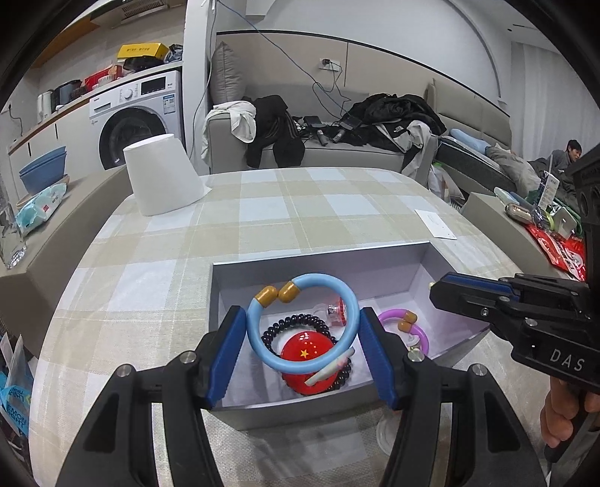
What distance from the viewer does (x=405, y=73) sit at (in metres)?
1.39

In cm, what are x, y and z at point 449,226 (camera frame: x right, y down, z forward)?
(26.2, -5.1, 34.2)

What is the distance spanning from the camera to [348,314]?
0.11m

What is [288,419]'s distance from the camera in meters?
0.11

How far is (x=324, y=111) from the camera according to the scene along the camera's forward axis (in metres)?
1.41

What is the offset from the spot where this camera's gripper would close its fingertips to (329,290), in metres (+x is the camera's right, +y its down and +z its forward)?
(0.024, -0.006, 0.056)

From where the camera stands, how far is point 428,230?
1.064ft

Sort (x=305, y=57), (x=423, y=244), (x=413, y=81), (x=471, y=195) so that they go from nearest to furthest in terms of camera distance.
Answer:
(x=423, y=244), (x=471, y=195), (x=305, y=57), (x=413, y=81)

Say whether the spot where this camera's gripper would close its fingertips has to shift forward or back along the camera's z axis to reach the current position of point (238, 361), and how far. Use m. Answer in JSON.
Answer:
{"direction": "forward", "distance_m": 0.026}

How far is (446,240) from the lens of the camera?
306 mm

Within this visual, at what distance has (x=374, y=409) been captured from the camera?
0.427ft

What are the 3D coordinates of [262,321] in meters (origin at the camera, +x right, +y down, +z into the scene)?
(-0.032, 0.055, 0.186)

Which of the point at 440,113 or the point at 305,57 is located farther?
the point at 440,113

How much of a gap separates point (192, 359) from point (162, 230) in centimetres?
27.8

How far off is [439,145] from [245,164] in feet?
5.69

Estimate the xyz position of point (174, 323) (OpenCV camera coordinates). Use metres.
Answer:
(-0.111, 0.059, 0.176)

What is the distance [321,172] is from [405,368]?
1.548ft

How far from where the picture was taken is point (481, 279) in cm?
11.7

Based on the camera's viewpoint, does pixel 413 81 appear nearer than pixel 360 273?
No

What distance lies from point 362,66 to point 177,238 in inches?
77.06

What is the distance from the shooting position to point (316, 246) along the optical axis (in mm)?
274

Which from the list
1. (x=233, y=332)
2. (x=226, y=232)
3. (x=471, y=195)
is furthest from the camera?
(x=471, y=195)

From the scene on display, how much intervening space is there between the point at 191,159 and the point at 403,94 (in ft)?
5.92

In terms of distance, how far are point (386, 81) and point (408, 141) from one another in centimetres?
85.6

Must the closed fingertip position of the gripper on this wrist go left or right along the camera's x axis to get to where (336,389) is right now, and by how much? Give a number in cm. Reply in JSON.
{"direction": "right", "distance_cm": 2.5}

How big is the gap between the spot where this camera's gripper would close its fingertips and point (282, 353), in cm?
2.8

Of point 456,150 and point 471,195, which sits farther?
point 456,150
